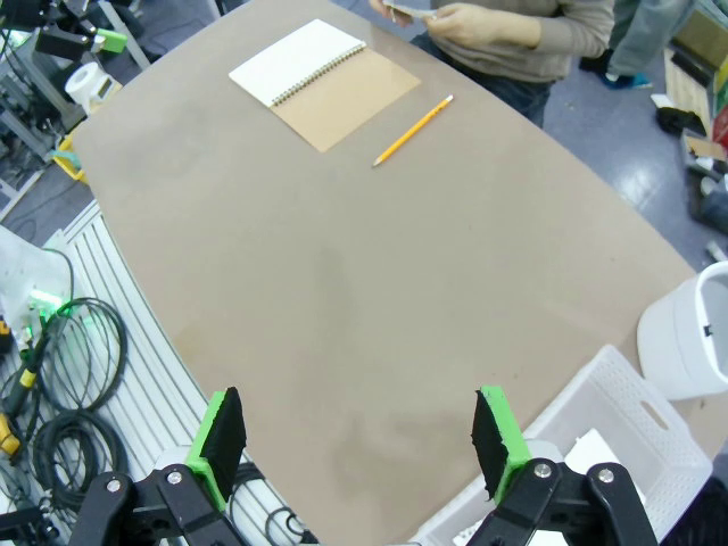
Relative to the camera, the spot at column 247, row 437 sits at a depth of 0.453 metres.
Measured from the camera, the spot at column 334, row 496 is 0.420 metres away.
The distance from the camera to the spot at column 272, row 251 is 0.530 metres.
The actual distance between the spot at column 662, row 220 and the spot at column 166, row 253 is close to 1.796 metres.
